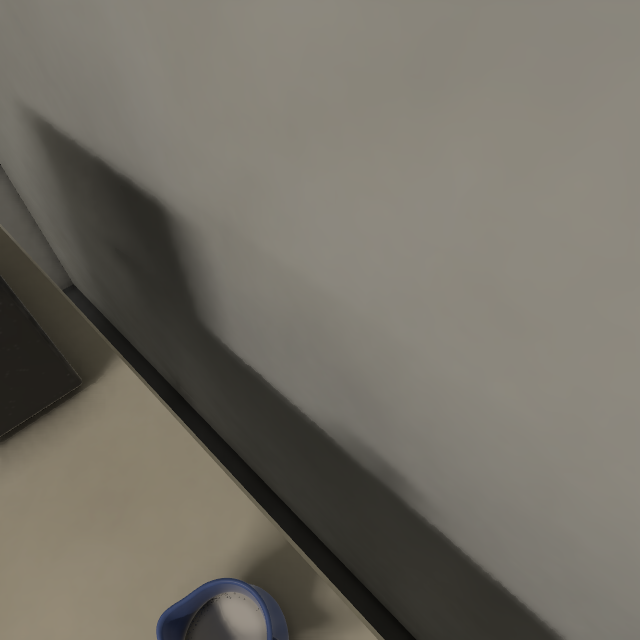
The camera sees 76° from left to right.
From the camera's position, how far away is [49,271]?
5.158ft

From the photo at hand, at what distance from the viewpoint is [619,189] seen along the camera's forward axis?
0.579ft

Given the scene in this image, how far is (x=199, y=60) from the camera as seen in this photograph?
0.325 metres

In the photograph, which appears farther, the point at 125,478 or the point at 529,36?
the point at 125,478

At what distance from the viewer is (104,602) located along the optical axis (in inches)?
13.13

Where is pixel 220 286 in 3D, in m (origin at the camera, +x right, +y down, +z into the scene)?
(-0.136, -0.046, 0.562)

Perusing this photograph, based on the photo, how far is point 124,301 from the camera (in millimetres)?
1111

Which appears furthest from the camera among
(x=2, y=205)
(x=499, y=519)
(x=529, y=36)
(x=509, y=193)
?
(x=2, y=205)

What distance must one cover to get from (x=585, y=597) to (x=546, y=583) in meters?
0.038

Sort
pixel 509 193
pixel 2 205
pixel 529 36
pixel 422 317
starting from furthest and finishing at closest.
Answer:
pixel 2 205
pixel 422 317
pixel 509 193
pixel 529 36

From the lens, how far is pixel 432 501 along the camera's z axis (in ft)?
1.552

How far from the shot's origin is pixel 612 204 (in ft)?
0.595

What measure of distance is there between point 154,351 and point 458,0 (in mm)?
1201

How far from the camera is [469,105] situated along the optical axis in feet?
0.658

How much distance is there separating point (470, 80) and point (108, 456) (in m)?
0.439

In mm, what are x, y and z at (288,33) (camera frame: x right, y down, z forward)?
(-19, -176, 251)

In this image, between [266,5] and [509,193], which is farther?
[266,5]

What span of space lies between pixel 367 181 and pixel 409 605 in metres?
0.846

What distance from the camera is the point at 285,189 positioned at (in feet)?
1.116

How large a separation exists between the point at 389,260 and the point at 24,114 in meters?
0.840

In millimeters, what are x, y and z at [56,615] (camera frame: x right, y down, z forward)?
(-210, 236, 328)

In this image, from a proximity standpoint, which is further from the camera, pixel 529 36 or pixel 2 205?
pixel 2 205

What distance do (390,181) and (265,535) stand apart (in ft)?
1.031
